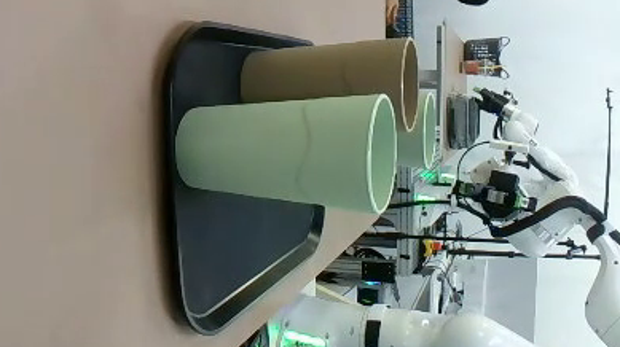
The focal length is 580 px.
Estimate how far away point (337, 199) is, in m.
0.385
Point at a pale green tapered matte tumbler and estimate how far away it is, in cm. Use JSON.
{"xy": [322, 152], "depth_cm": 37.0}
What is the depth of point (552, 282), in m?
3.123
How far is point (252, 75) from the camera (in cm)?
49.9
